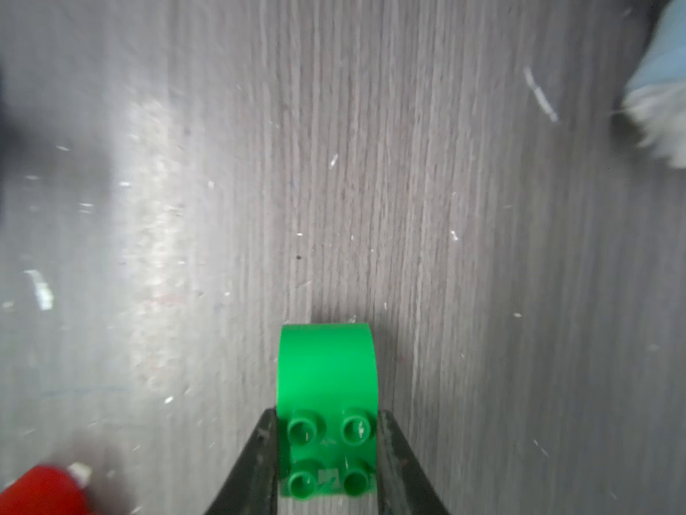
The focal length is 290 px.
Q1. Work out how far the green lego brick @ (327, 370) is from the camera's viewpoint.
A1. 8.9 cm

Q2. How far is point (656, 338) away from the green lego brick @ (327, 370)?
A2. 14.7 cm

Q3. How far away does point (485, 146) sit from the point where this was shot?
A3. 11.8 cm

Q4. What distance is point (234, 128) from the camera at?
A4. 11.2 cm

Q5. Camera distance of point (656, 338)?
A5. 13.0 cm

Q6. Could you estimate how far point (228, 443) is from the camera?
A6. 12.1 cm

